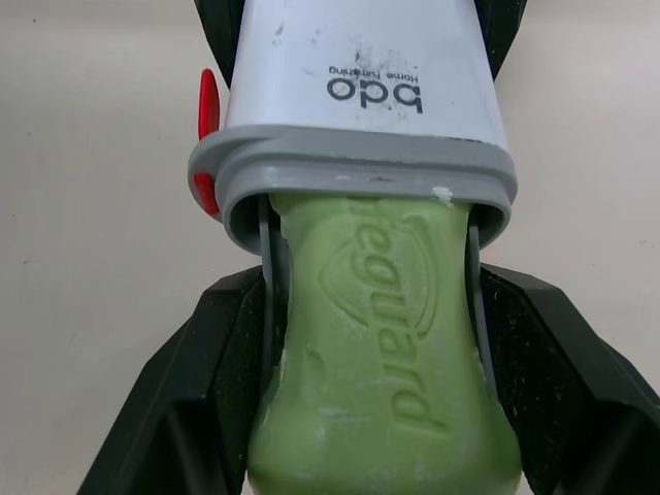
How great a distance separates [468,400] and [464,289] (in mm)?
21

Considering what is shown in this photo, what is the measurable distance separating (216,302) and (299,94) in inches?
1.75

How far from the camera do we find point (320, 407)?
67 mm

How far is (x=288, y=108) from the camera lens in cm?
8.0

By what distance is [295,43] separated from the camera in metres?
0.088

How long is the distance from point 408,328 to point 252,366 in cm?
3.0

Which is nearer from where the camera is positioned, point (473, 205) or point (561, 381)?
point (561, 381)

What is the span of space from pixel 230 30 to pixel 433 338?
0.299 feet

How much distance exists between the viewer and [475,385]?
71mm

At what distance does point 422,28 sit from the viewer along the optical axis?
3.69 inches

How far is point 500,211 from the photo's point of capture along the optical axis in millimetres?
86

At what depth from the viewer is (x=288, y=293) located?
84 millimetres

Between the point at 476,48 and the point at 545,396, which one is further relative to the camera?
the point at 476,48

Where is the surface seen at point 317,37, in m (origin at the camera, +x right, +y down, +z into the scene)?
(-0.003, -0.047, 0.089)

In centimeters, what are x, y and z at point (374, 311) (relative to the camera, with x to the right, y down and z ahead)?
(0.7, 1.1, 7.0)

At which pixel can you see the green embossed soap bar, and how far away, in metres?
(382, 403), 0.067 metres

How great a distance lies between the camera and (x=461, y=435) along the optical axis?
67 millimetres

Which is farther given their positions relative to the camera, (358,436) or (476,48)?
(476,48)
